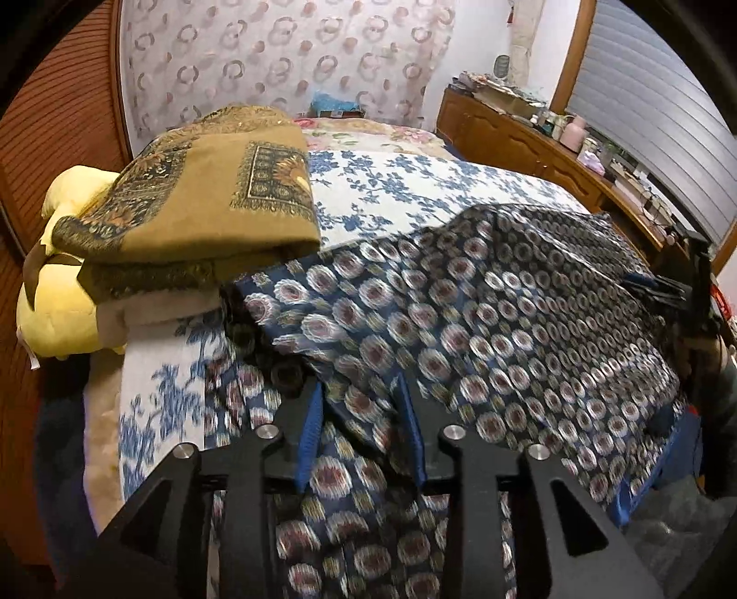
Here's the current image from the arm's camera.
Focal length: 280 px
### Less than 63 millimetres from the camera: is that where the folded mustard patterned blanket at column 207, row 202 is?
No.

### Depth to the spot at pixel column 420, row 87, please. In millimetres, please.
Approx. 1609 millimetres.

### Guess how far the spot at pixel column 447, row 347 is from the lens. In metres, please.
Approx. 0.150 metres.

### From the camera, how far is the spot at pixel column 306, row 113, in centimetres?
Approx. 161.2 centimetres.

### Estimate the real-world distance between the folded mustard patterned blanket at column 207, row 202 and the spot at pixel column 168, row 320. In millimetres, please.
Approx. 77 millimetres.

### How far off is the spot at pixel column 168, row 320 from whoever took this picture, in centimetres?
Approx. 15.0 centimetres.

